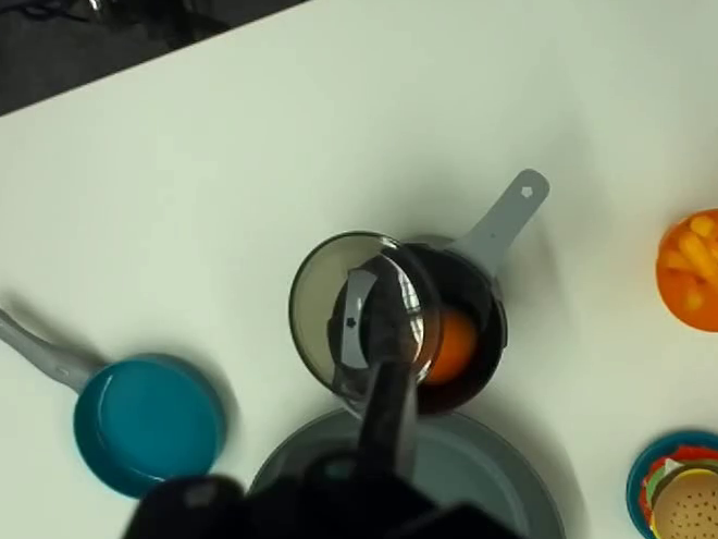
- Which is the more distant of the point at (100, 36) and the teal pan at (148, 425)?
- The point at (100, 36).
- Depth of the point at (580, 500) from the viewer? A rough figure will do.
- It's roughly 593 millimeters from the lens.
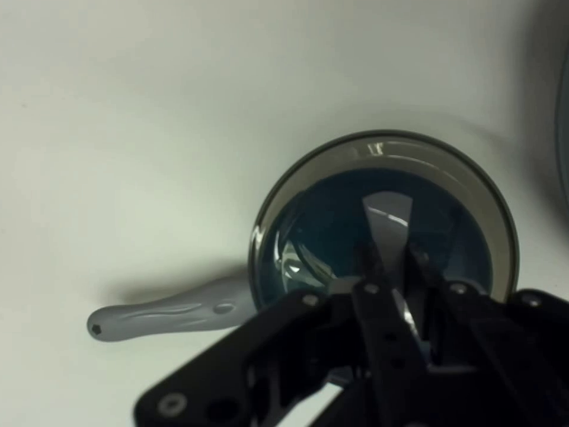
- Which is the more distant of the point at (141, 298) and the point at (442, 60)?
- The point at (141, 298).
- Depth of the grey handle at (187, 312) from the viewer? A rough figure will do.
- It's roughly 230 millimeters from the lens.
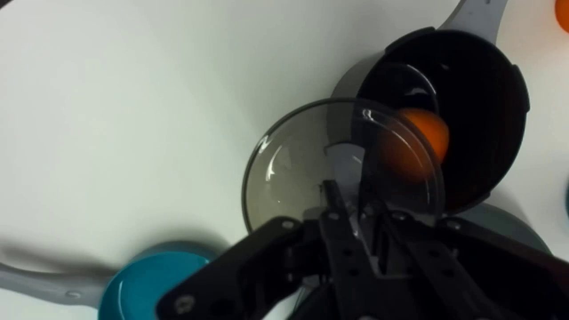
- Which is the more distant of the point at (116, 164) and the lid at (285, 178)?
- The point at (116, 164).
- Depth of the point at (85, 126) from the viewer? A rough figure will do.
- It's roughly 252 millimeters from the lens.
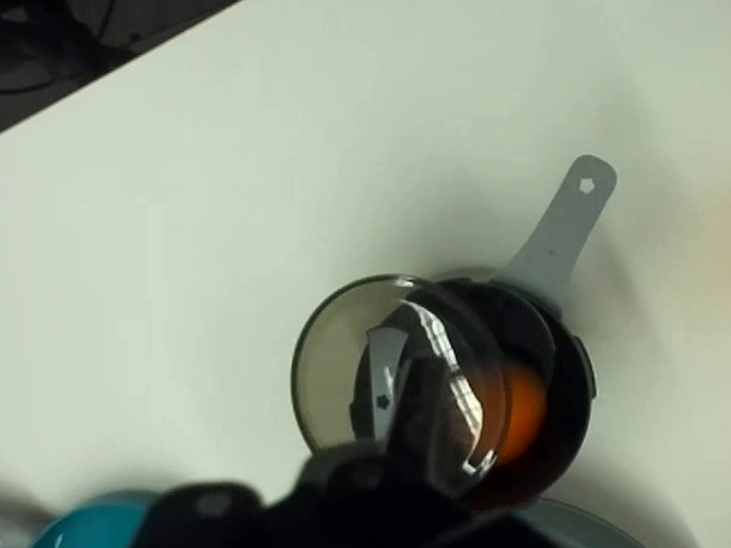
- Which is the more distant of the point at (695, 375) and the point at (164, 539)?
- The point at (695, 375).
- Depth of the point at (605, 122) from the viewer? A rough figure will do.
- It's roughly 465 millimeters from the lens.
